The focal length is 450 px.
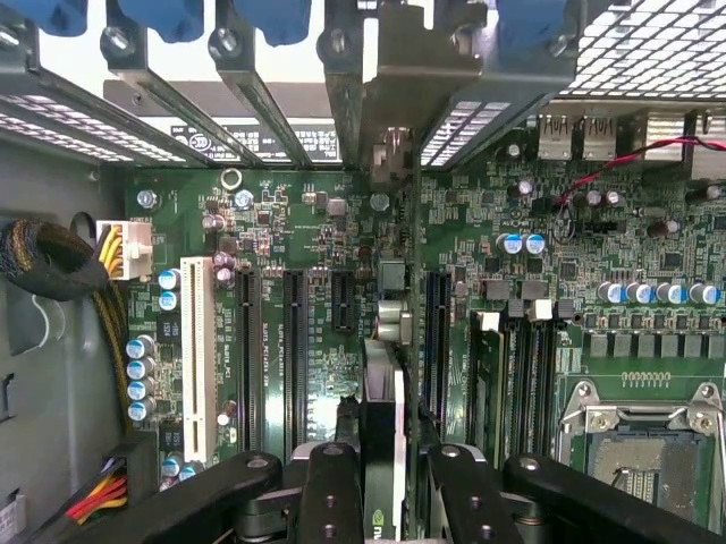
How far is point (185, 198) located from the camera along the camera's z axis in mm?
192

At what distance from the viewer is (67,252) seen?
151 mm

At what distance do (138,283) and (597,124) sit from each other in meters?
0.201

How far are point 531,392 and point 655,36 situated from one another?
0.142 meters

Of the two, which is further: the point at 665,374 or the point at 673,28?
the point at 665,374

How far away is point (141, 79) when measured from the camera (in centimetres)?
9.0

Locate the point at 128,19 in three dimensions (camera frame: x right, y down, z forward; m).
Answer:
(-0.043, -0.047, 0.081)

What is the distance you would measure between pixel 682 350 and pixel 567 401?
55 mm

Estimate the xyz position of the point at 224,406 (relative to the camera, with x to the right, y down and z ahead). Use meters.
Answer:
(-0.061, 0.057, 0.197)

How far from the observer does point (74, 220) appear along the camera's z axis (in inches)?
6.69

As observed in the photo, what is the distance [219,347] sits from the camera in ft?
0.643

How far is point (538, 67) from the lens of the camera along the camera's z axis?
8.3 cm

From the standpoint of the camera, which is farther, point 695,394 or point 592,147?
point 695,394

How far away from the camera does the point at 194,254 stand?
0.194 meters

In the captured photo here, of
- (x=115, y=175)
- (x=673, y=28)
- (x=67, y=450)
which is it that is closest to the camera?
(x=673, y=28)

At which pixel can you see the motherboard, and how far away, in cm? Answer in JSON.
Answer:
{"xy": [295, 217], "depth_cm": 19.3}

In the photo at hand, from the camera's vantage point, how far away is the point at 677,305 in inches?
7.72

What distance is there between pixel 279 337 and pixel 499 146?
12.4 cm
